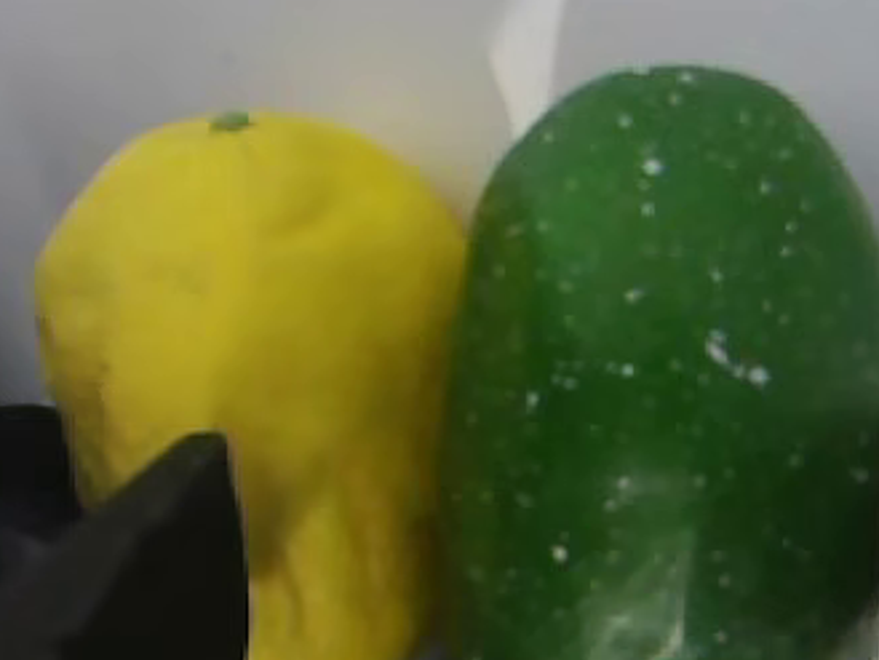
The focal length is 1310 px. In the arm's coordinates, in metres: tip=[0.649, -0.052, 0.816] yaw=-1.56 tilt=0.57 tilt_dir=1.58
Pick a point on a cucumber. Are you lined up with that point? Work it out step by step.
Cucumber: pixel (671, 386)
Spot straight below the gripper: (584, 520)
Offset right in the image ≈ 0.010 m
Offset up in the image ≈ 0.019 m
Image right, in the arm's axes = (cos(yaw), sin(yaw)) = (cos(-1.56), sin(-1.56)) = (0.011, -1.000)
Image up, in the arm's axes = (-sin(yaw), cos(yaw)) = (1.000, 0.011)
Move = offset right × image right + offset up × image up = 0.010 × (0.011, -1.000) + 0.019 × (1.000, 0.011) = (0.019, -0.010) m
Target = tip + move = (0.649, -0.052) + (0.019, -0.010) = (0.668, -0.062) m
Length of the move = √(0.019² + (-0.010)²) = 0.021 m
Lined up (within 0.02 m)? 0.021 ≥ 0.02, so no
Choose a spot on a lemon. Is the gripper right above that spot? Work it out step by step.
Lemon: pixel (249, 281)
Spot straight below the gripper: (584, 520)
Offset right in the image ≈ -0.036 m
Offset up in the image ≈ 0.017 m
Image right, in the arm's axes = (cos(yaw), sin(yaw)) = (cos(-1.56), sin(-1.56)) = (0.011, -1.000)
Image up, in the arm's axes = (-sin(yaw), cos(yaw)) = (1.000, 0.011)
Move = offset right × image right + offset up × image up = -0.036 × (0.011, -1.000) + 0.017 × (1.000, 0.011) = (0.017, 0.036) m
Target = tip + move = (0.649, -0.052) + (0.017, 0.036) = (0.666, -0.016) m
Length of the move = √(0.017² + 0.036²) = 0.040 m
Lined up (within 0.02 m)? 0.040 ≥ 0.02, so no
